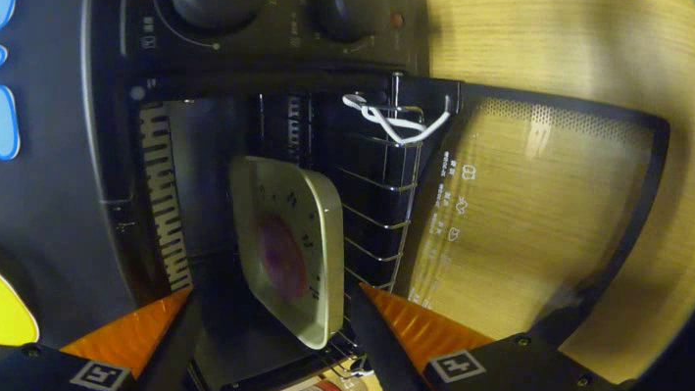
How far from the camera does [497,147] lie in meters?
0.151

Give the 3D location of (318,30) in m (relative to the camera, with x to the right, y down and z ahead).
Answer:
(-0.009, -0.080, 0.118)

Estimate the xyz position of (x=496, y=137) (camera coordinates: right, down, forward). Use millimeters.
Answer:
(80, -31, 150)

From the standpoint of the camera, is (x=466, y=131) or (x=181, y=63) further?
(x=466, y=131)

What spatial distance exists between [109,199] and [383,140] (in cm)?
13.0

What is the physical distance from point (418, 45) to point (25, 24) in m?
0.442

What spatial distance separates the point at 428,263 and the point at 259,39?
0.182m

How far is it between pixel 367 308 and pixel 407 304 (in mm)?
18

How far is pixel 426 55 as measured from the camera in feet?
0.590

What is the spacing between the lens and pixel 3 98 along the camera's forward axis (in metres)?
0.186

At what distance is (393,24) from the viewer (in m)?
0.145

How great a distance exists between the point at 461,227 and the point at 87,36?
0.208 meters

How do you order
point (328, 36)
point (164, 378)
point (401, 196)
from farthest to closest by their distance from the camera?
point (401, 196) > point (328, 36) > point (164, 378)

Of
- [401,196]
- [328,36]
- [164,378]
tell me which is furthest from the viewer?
[401,196]

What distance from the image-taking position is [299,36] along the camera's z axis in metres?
0.114

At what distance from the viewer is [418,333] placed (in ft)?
0.348

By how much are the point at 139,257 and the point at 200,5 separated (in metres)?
0.115

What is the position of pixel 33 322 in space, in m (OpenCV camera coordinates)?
(-0.543, 0.309, 0.313)

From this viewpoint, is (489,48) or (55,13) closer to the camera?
(489,48)

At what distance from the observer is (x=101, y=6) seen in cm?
6.2

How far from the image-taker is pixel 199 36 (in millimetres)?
88

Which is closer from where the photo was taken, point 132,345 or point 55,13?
point 132,345

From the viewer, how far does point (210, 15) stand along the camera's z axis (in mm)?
81
